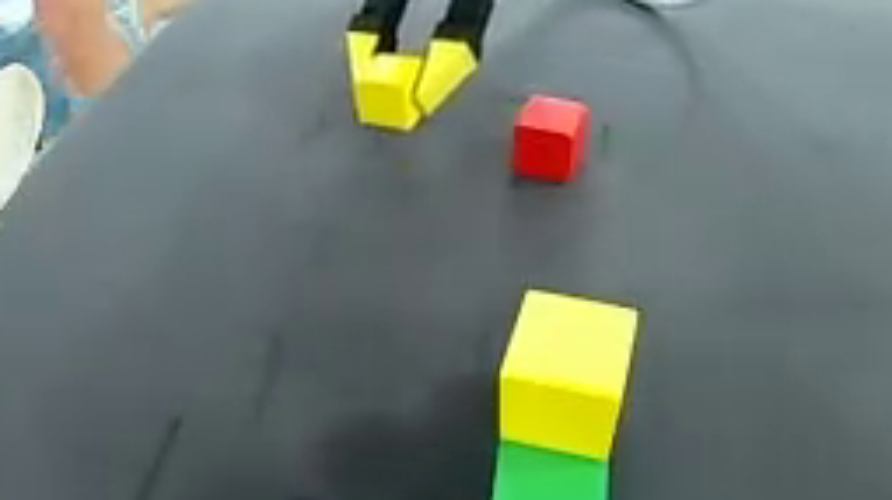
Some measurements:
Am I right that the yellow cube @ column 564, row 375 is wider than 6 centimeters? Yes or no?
no
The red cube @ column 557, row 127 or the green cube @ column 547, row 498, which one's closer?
the green cube
